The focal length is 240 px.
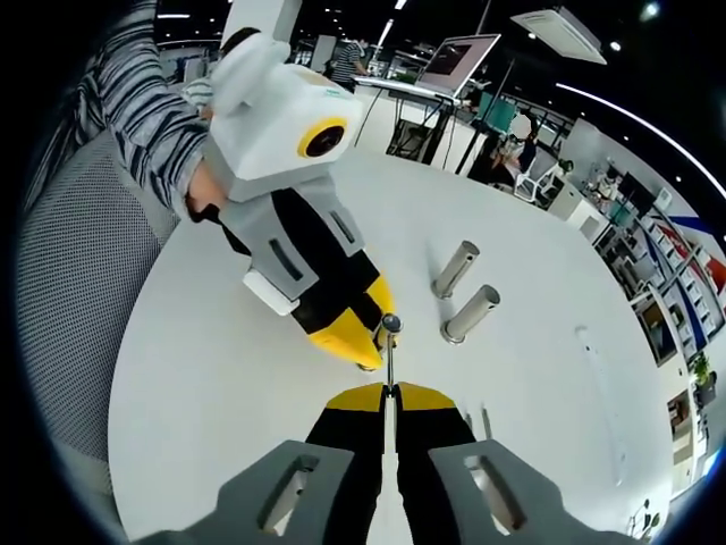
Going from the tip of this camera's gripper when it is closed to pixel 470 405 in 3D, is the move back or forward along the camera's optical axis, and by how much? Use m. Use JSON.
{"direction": "forward", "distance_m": 0.048}

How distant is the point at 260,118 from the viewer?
0.074 meters

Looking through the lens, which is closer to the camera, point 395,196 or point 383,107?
point 395,196

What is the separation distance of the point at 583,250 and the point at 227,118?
2.958 feet

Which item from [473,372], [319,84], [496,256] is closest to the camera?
[319,84]

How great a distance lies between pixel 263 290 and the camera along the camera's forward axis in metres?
0.114

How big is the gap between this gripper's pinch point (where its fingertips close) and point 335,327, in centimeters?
4.4

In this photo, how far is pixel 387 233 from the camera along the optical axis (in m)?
0.295

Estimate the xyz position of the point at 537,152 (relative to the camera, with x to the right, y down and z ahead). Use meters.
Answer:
(1.596, -1.260, 1.771)

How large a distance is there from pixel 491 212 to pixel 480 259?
193mm

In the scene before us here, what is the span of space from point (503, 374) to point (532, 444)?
8.5cm

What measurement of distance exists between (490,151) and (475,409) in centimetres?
231.1

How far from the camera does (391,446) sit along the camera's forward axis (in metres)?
0.139

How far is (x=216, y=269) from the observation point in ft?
0.630

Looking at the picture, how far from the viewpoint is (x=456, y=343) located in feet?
0.699

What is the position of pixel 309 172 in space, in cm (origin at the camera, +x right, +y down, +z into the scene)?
(-4.0, -6.3, 12.8)

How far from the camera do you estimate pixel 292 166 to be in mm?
108

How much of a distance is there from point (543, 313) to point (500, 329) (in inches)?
4.33

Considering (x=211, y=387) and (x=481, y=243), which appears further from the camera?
(x=481, y=243)

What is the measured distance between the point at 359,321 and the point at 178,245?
222 millimetres

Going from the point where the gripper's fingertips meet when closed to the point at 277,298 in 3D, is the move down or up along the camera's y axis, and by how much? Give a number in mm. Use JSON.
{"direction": "up", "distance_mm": 52}

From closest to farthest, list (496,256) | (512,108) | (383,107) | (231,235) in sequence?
(231,235) → (496,256) → (512,108) → (383,107)

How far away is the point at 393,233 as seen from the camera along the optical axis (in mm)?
298

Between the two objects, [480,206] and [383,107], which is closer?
[480,206]

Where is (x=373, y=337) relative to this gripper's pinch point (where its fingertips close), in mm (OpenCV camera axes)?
(-6, -26, 18)

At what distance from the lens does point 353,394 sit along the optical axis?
0.095 metres

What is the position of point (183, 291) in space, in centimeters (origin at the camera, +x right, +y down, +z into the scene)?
(-17.7, 1.1, 16.7)
